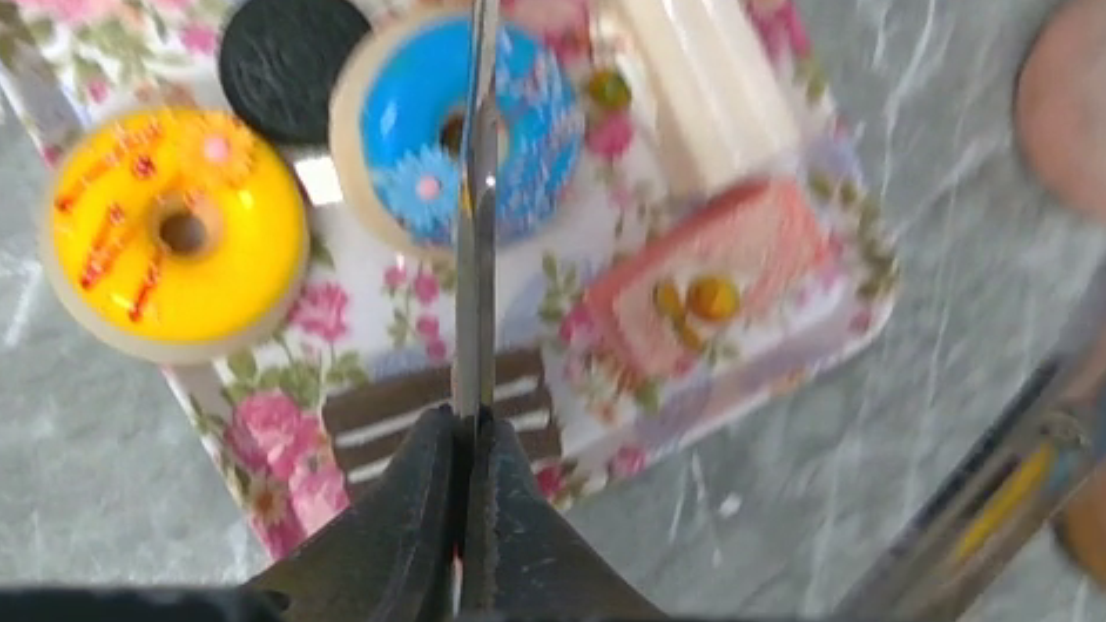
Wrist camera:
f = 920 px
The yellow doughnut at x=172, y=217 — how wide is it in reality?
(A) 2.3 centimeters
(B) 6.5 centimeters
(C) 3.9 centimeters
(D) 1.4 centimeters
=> B
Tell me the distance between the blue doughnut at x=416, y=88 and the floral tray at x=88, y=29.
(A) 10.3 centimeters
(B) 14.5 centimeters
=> A
